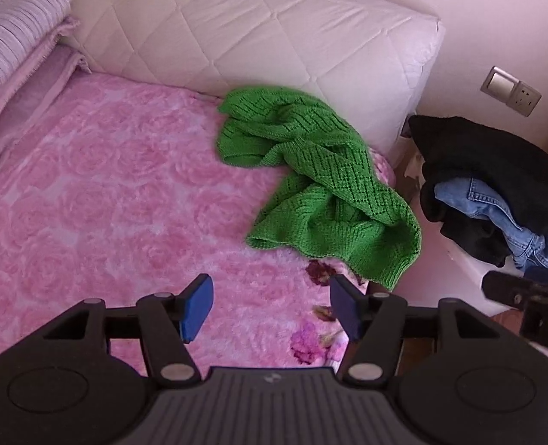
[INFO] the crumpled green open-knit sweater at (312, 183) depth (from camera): 0.594 meters
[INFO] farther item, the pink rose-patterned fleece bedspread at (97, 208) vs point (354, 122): point (354, 122)
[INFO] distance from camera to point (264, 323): 0.460 meters
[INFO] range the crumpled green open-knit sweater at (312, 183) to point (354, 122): 0.215 meters
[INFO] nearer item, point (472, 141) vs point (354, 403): point (354, 403)
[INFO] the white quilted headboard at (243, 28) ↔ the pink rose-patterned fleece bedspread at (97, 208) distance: 0.473 meters
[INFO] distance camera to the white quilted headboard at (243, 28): 0.594 meters
